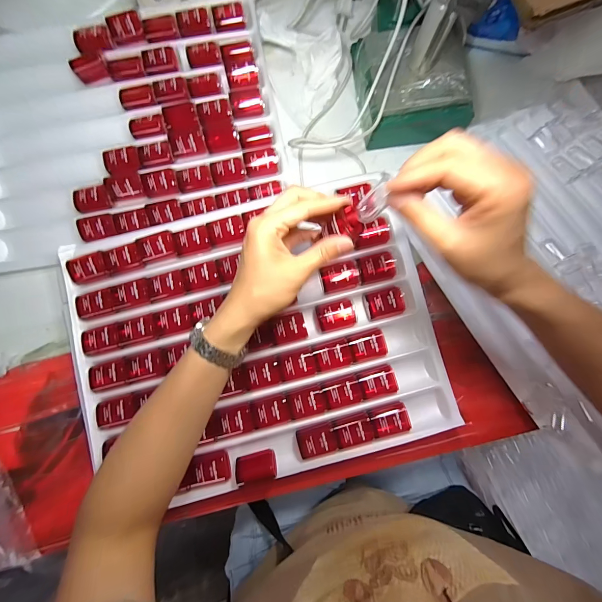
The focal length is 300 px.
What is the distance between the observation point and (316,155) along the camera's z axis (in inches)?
16.03

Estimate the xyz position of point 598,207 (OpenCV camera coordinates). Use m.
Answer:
(0.354, -0.112, 0.363)

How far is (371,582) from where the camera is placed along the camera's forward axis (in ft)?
0.804

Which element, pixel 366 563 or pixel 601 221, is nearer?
pixel 366 563

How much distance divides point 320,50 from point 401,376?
1.345 feet

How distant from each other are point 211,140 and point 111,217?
15.7 cm

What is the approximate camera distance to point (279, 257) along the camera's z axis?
24.0cm

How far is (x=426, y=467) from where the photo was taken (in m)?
0.412

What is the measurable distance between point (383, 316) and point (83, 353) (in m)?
0.337

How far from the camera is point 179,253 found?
35.5cm

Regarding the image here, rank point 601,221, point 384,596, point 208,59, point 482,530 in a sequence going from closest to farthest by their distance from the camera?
1. point 384,596
2. point 482,530
3. point 601,221
4. point 208,59

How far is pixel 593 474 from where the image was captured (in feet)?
1.051

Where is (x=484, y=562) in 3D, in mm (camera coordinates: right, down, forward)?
(146, 208, 242)

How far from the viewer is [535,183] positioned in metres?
0.376

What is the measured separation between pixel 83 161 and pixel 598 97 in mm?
722

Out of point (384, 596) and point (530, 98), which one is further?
point (530, 98)

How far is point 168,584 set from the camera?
0.653 metres

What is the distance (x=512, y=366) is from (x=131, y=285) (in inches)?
17.20

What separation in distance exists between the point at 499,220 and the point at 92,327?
1.301ft

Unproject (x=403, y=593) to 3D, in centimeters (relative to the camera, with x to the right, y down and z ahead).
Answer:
(7.7, 21.9, 22.8)

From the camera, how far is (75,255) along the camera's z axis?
0.354 meters

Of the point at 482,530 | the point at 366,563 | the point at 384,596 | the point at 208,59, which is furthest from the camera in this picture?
the point at 208,59
